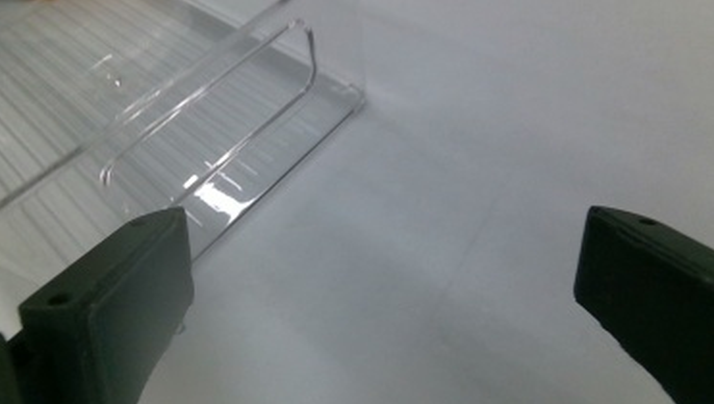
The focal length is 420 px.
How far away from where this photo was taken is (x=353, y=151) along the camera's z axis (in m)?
0.191

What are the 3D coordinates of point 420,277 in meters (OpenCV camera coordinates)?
(0.023, 0.028, 0.157)

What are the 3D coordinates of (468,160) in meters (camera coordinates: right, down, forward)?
(0.048, -0.018, 0.183)

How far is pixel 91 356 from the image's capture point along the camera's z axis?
2.31 inches

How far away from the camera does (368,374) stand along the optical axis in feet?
0.459

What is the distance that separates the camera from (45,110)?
224 millimetres

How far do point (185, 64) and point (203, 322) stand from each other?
0.503 feet

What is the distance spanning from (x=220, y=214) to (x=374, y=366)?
0.089 metres

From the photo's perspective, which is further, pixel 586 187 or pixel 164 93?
pixel 164 93

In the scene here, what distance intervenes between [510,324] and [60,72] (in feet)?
0.905

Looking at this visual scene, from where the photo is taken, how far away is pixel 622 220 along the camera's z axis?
83 millimetres

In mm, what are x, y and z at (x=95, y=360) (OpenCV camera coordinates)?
(-38, 23, 59)

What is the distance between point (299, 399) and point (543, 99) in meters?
0.167

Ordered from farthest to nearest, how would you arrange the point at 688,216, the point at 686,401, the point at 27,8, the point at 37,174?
the point at 27,8, the point at 37,174, the point at 688,216, the point at 686,401

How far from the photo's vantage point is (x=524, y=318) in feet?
0.480

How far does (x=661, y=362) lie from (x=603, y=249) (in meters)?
0.022

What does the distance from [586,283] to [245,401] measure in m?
0.110

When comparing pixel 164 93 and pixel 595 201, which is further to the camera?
pixel 164 93

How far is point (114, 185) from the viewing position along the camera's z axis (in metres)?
0.191

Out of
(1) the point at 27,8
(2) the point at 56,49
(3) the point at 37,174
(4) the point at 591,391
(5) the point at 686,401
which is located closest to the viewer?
(5) the point at 686,401

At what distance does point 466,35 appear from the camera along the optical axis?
22.7 centimetres

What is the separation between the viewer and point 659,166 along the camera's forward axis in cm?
17.4

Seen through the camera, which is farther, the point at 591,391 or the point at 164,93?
the point at 164,93
